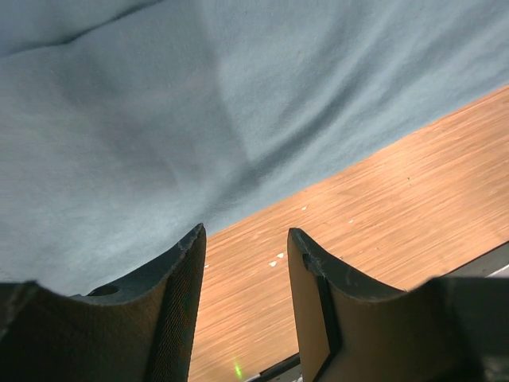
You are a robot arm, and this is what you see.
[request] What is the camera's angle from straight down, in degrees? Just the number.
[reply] 47
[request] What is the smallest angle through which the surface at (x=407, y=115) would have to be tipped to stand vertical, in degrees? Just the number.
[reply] 89
